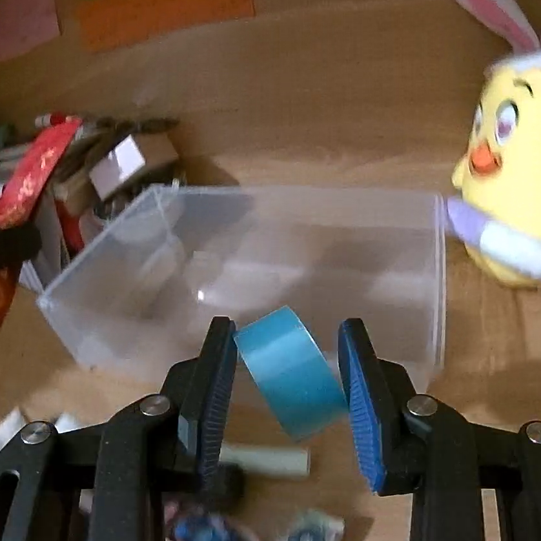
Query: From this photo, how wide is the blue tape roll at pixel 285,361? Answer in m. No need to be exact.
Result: 0.02 m
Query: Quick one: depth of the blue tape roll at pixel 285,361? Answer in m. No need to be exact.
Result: 0.10 m
